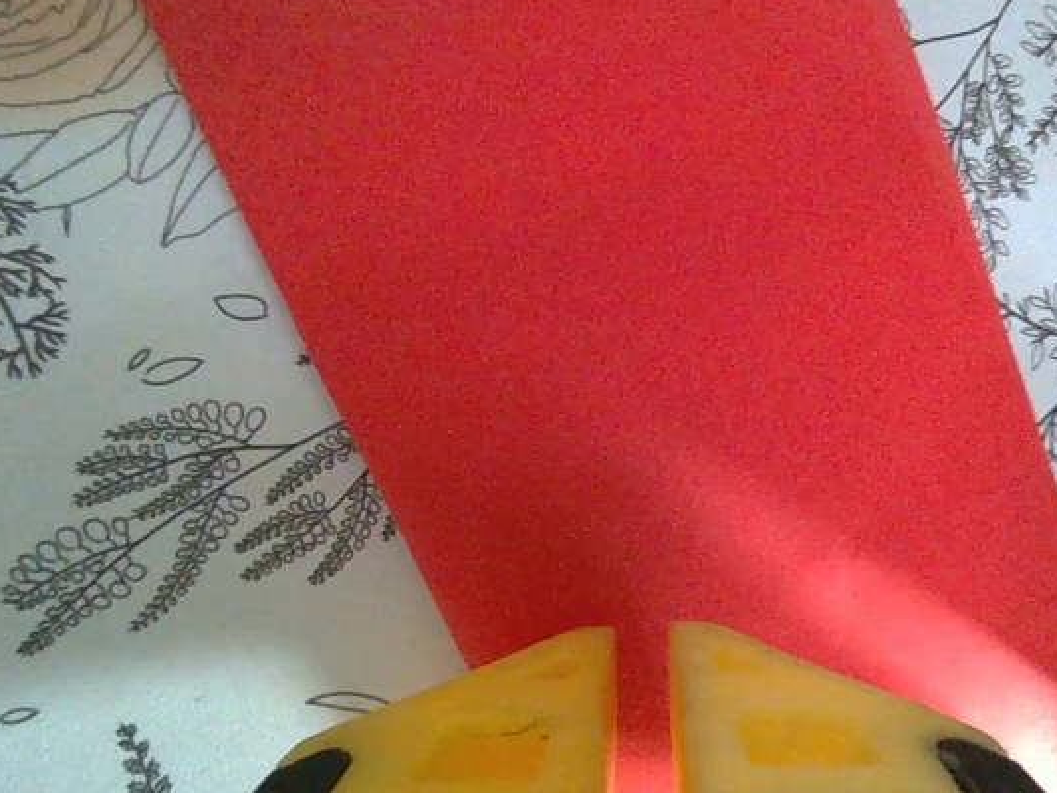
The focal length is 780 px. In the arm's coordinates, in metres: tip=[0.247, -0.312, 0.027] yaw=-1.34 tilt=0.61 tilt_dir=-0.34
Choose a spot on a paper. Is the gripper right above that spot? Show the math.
Paper: pixel (584, 262)
Where the gripper would land: (619, 645)
Gap right in the image: about -0.005 m
Gap up in the image: about 0.050 m
Image right, in the arm's axes = (cos(yaw), sin(yaw)) = (cos(-1.34), sin(-1.34)) = (0.229, -0.973)
Image up, in the arm's axes = (-sin(yaw), cos(yaw)) = (0.973, 0.229)
Move = gap right * image right + gap up * image up = -0.005 * (0.229, -0.973) + 0.050 * (0.973, 0.229) = (0.048, 0.016) m
Target = tip + move = (0.247, -0.312) + (0.048, 0.016) = (0.295, -0.296) m
Distance to move = sqrt(0.048^2 + 0.016^2) = 0.051 m
Lined up (within 0.02 m)? 0.051 >= 0.02, so no
